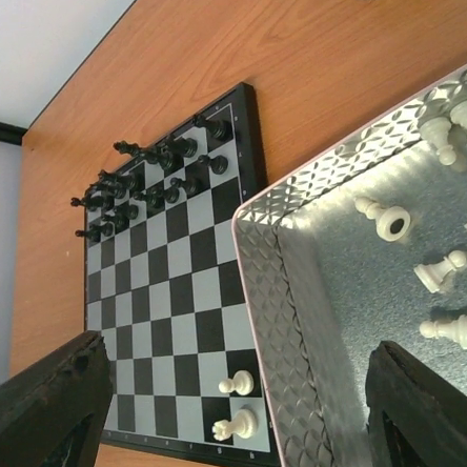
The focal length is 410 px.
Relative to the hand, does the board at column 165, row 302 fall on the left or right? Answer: Left
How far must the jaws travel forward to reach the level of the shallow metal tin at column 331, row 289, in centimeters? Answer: 13.9 centimeters
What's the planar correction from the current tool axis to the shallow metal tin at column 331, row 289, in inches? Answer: 2.2 inches to the right, 3.5 inches down
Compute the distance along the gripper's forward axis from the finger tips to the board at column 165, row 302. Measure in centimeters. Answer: 21.2 centimeters
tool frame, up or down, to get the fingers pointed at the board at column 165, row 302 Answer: Down
